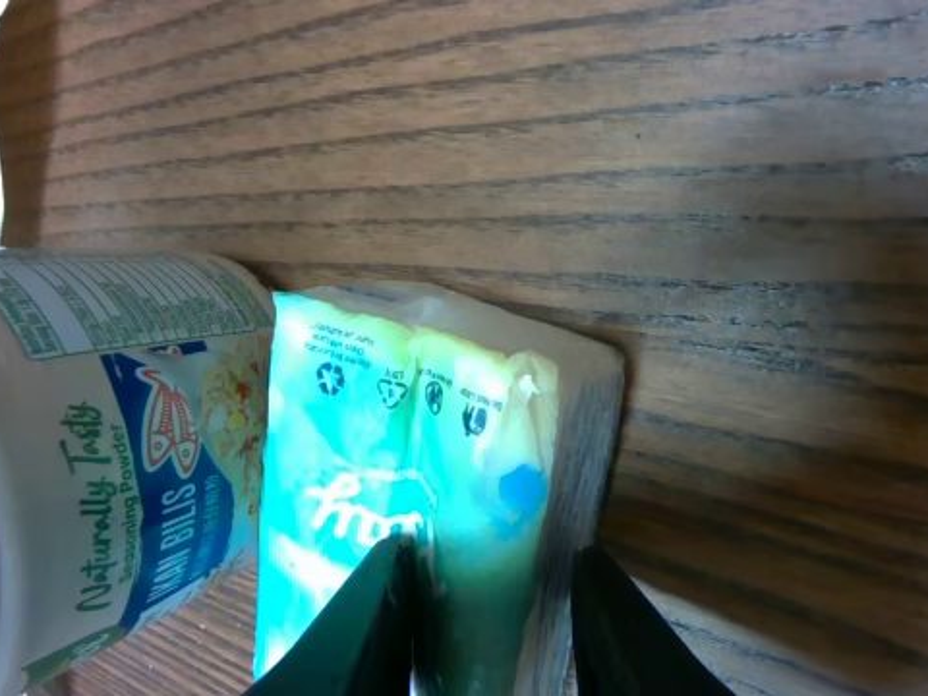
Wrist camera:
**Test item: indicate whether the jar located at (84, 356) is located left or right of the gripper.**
left

